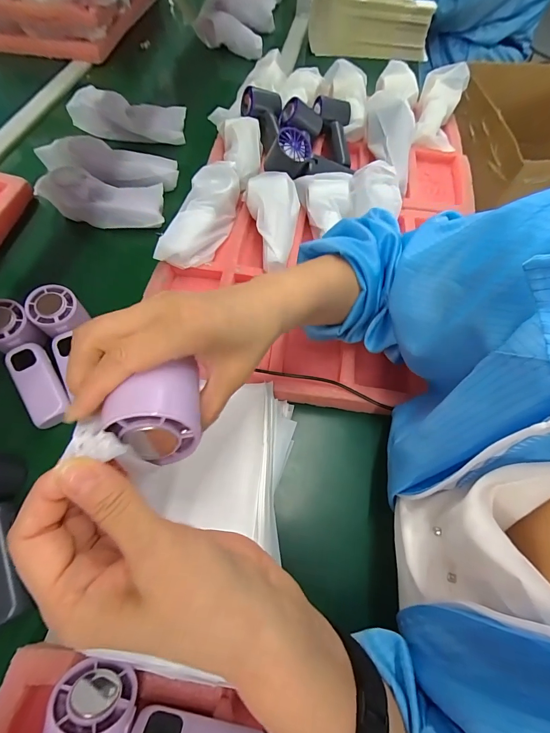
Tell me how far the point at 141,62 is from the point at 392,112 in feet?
2.207

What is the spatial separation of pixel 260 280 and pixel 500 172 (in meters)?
0.881

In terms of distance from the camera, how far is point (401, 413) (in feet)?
1.151

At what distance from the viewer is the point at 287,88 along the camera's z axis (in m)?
0.593

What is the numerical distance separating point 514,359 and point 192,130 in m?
1.140

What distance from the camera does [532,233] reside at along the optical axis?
0.695 ft

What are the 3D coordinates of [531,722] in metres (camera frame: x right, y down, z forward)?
(0.102, 0.142, 0.137)

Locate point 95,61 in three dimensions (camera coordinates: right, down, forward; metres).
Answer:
(-0.388, -0.658, 0.741)

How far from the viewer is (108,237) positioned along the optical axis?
0.533 metres

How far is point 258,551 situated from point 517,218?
0.861 feet

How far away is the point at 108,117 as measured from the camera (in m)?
0.586

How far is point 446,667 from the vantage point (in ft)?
0.648

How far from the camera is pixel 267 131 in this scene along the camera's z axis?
1.778 feet

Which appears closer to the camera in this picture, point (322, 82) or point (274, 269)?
point (274, 269)

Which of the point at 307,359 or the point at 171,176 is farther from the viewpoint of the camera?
the point at 171,176

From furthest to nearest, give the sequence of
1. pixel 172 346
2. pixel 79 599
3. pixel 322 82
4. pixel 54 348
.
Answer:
pixel 322 82, pixel 54 348, pixel 172 346, pixel 79 599

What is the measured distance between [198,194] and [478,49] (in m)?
1.189

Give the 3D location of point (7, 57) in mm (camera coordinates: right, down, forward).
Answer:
(-567, -654, 728)

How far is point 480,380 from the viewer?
20.7 centimetres

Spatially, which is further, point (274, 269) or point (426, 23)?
point (426, 23)

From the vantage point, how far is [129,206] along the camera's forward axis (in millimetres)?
509

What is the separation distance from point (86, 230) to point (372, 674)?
1.982ft

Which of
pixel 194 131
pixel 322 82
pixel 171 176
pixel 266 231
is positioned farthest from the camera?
pixel 194 131
